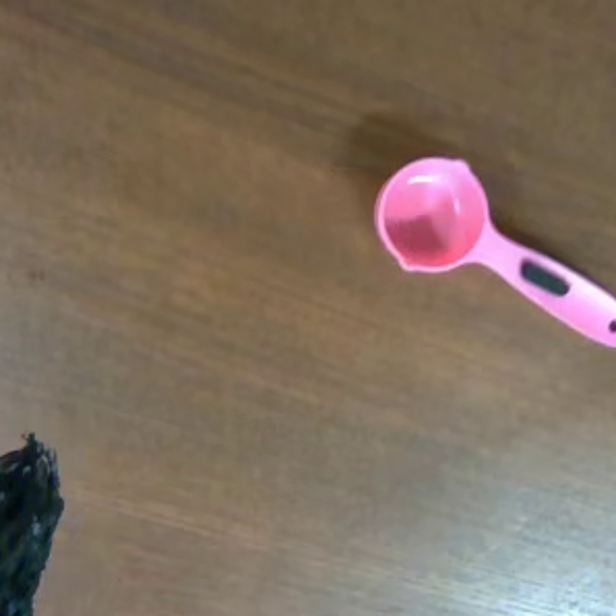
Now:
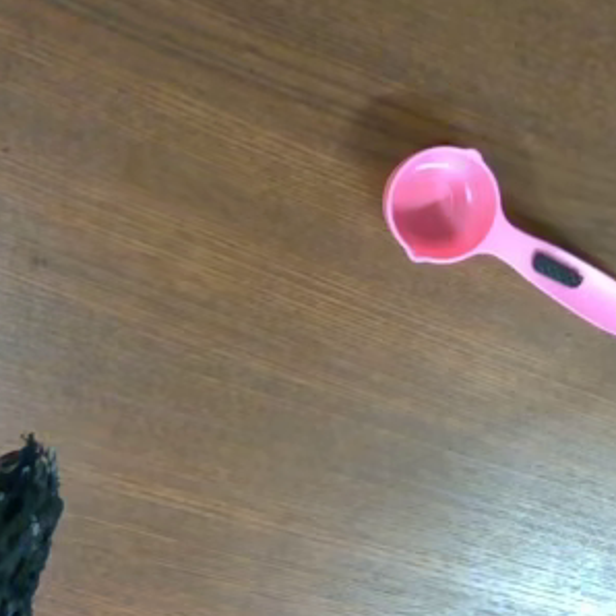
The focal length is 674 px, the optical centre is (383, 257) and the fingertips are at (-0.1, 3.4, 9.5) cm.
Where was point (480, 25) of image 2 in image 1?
[465, 48]
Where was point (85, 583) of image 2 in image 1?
[77, 608]
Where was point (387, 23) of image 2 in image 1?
[376, 46]
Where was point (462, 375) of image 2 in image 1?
[455, 386]
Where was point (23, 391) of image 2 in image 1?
[17, 407]
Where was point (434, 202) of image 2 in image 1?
[424, 212]
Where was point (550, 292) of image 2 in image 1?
[539, 301]
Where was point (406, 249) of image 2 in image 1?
[398, 258]
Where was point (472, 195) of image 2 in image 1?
[460, 205]
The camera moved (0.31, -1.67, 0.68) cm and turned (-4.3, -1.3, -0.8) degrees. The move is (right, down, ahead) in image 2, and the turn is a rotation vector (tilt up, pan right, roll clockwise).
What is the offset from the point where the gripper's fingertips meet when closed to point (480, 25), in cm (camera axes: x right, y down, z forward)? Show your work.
Same point in image 1: (465, 48)
Lens distortion: small
With the camera's turn undone = (465, 48) rotated by (4.3, 1.3, 0.8) degrees = (486, -8)
Disparity in y = -8 − 25 = -33 px
Pixels from centre = -8 − 257 = -265 px
Depth = (focal length × move down − pixels from centre × move ahead) / disparity = (674 × (-1.67) − (-265) × 0.68) / (-33) = (-1125.58 − (-180.2)) / (-33) = -945.38 / (-33) = 28.6 cm
Right of the camera = (x − centre x) × depth / focal length = (480 − 383) × 28.6 / 674 = 4.1 cm
Down from the camera = (y − centre y) × depth / focal length = (25 − 257) × 28.6 / 674 = -9.8 cm
From the fingertips = (right, down, depth) − fingertips = (4.1, -9.8, 28.6) − (-0.1, 3.4, 9.5) = (4.2, -13.2, 19.1) cm
Would the fingertips close on that exact spot? no
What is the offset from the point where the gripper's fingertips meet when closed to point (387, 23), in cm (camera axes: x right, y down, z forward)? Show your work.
Same point in image 1: (376, 46)
Lens distortion: small
With the camera's turn undone = (376, 46) rotated by (4.3, 1.3, 0.8) degrees = (395, -11)
Disparity in y = -11 − 23 = -34 px
Pixels from centre = -11 − 257 = -268 px
Depth = (focal length × move down − pixels from centre × move ahead) / disparity = (674 × (-1.67) − (-268) × 0.68) / (-34) = (-1125.58 − (-182.24)) / (-34) = -943.34 / (-34) = 27.7 cm
Right of the camera = (x − centre x) × depth / focal length = (387 − 383) × 27.7 / 674 = 0.2 cm
Down from the camera = (y − centre y) × depth / focal length = (23 − 257) × 27.7 / 674 = -9.6 cm
From the fingertips = (right, down, depth) − fingertips = (0.2, -9.6, 27.7) − (-0.1, 3.4, 9.5) = (0.3, -13.0, 18.2) cm
Would the fingertips close on that exact spot? no
